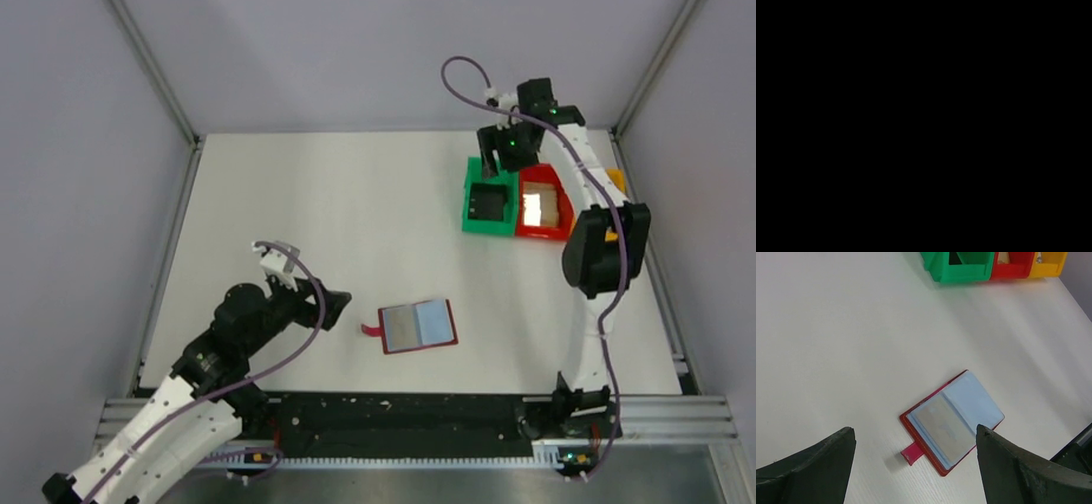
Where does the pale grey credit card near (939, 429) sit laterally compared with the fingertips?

Right 3.6 cm

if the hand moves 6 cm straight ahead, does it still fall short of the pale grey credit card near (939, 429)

Yes

